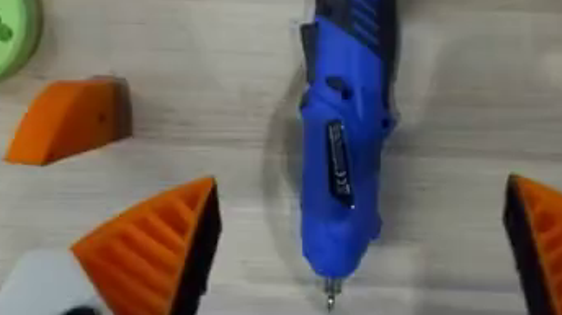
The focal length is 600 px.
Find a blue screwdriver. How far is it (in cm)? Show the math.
Position in the image: (350, 35)
Endpoints: (302, 117), (395, 119)
Size in the image = √((395 - 302)² + (119 - 117)²) = 93 px
Real size ≈ 5.4 cm
Depth = focal length · real size / size in the image = 600 · 5.4 / 93 = 34.8 cm
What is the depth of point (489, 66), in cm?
36.9
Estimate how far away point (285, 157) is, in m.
0.382
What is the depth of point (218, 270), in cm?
39.5
